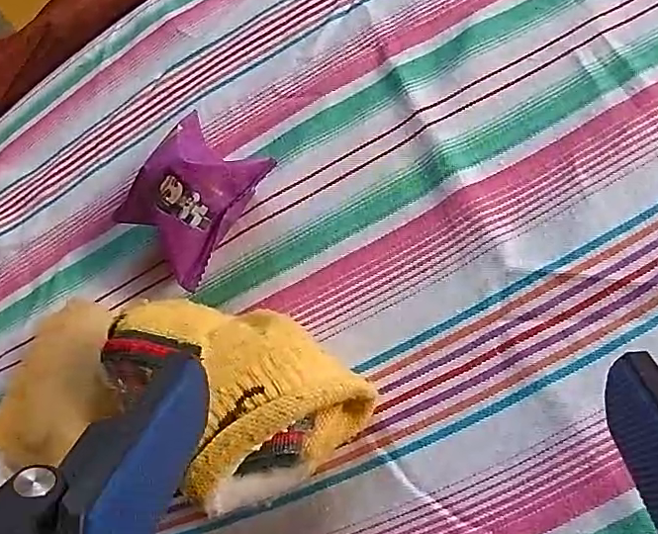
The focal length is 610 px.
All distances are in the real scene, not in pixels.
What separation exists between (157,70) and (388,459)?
222 millimetres

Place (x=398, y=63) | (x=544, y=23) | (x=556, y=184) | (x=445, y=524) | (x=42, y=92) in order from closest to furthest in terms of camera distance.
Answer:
(x=445, y=524) → (x=556, y=184) → (x=544, y=23) → (x=398, y=63) → (x=42, y=92)

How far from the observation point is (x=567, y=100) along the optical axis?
19.2cm

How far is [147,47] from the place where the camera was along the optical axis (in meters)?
0.305

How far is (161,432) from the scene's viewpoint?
101 millimetres

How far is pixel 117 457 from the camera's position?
0.287ft

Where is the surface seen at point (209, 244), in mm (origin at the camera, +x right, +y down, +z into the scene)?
(-43, -7, 217)

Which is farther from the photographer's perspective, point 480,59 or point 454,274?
point 480,59

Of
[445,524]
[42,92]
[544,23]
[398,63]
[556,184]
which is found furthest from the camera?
[42,92]

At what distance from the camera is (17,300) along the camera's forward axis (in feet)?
0.913

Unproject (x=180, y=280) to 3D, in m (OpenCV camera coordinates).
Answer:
(-0.054, 0.006, 0.218)

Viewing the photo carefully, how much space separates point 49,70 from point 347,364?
291 millimetres

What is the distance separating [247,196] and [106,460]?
0.148m

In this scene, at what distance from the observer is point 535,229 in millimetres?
182

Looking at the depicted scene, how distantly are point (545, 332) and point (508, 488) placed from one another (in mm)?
47

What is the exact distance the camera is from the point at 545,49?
7.97 inches

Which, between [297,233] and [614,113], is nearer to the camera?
[614,113]

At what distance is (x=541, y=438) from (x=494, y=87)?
4.86 inches

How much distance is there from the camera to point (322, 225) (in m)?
0.218

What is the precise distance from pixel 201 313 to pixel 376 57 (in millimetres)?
127

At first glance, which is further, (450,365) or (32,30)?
(32,30)

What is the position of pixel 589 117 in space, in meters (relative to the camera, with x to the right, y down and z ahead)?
(0.087, -0.049, 0.185)

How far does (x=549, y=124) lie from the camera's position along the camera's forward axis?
0.630 ft
